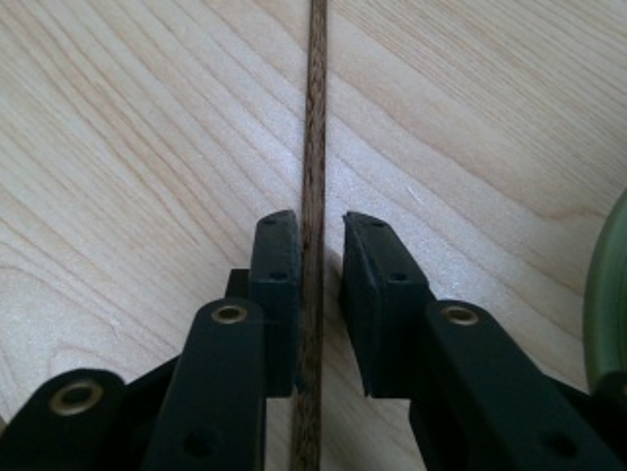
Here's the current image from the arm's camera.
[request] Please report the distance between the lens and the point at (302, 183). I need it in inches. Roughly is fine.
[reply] 5
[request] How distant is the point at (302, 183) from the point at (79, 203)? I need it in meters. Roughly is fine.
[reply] 0.06
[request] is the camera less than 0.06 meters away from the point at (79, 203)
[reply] no
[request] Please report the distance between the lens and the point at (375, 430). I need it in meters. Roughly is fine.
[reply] 0.10
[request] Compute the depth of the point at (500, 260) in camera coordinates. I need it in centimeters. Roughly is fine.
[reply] 12
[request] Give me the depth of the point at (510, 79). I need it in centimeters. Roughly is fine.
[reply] 14
